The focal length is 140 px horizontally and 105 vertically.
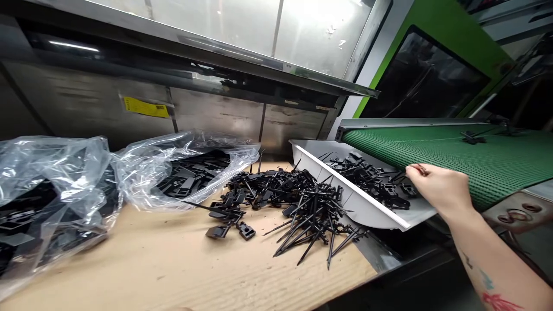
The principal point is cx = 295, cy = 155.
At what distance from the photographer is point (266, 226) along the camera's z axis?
273 millimetres

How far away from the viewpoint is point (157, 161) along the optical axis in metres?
0.288

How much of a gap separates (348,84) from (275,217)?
1.577ft

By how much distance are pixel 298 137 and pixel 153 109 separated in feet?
1.572

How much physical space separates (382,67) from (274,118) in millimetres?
570

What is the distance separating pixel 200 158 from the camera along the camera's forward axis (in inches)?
16.89

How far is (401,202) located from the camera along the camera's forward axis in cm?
38.7

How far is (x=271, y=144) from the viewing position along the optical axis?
74.2cm

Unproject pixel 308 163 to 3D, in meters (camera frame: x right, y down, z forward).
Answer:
(0.044, 0.035, 0.455)

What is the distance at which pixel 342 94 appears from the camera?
538mm

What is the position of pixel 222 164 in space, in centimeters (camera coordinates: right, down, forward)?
(-22.4, 3.7, 42.2)

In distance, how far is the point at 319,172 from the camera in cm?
41.5

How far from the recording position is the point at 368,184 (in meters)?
0.355

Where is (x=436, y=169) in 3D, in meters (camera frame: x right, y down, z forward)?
(0.222, 0.031, 0.217)

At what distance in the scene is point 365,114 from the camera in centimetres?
212.1
